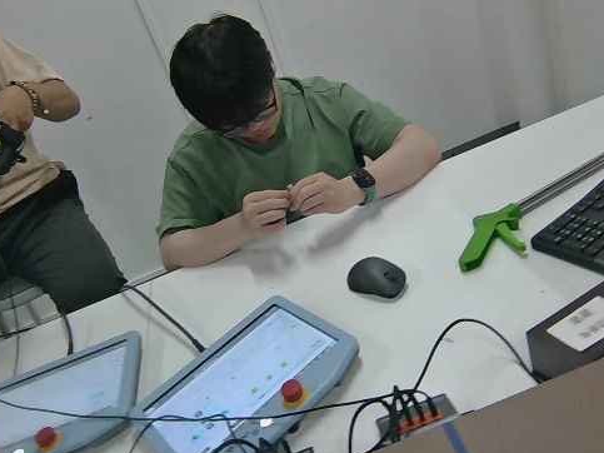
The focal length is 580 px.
Tell me which of point x=437, y=86 and point x=69, y=297 sits nearer to the lens.

Point x=69, y=297.

Tell me which of point x=225, y=75 and point x=279, y=94 sits nearer to the lens.

Point x=225, y=75.

Tell me which of point x=478, y=93 and point x=94, y=75 sits nearer to the lens.

Point x=94, y=75.

Does point x=194, y=278 sit beyond the 200 centimeters mark from the camera?

No.

Between point x=194, y=278 and point x=94, y=75, what's the distance? (in cm) Roughly is fine.

131 centimeters.

Estimate the real-world distance between point x=69, y=297 and point x=279, y=94. (in cm) Roughly is fine.

65 centimeters.

Measure the straight-line distance from point x=478, y=93 to point x=225, y=75. (in cm) Roughly is fine.

175 centimeters.

